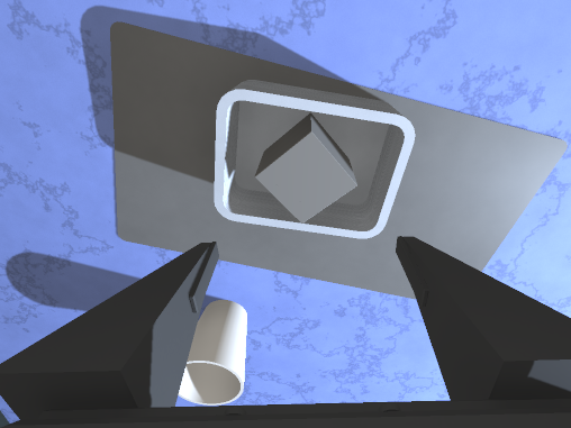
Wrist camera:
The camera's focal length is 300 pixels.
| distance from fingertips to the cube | 8.0 centimetres |
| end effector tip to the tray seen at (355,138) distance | 13.8 centimetres |
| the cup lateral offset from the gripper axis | left by 7.9 centimetres |
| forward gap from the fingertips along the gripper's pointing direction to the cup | 7.6 centimetres |
